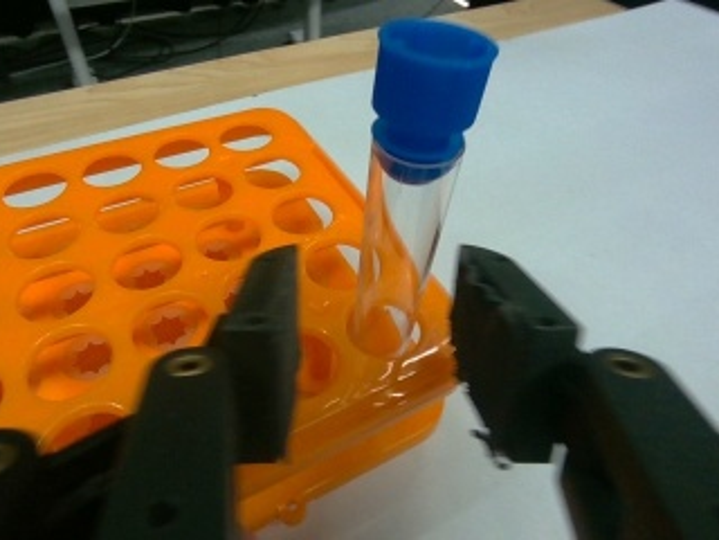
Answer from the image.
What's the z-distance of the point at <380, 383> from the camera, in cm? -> 10.9 cm
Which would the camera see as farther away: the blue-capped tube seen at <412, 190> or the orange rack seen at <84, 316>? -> the orange rack
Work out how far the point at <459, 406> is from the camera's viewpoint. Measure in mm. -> 158 mm
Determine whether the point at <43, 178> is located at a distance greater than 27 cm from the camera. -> no
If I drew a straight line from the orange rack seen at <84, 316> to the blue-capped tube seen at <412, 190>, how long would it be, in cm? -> 8.5 cm
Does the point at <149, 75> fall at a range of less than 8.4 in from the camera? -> no
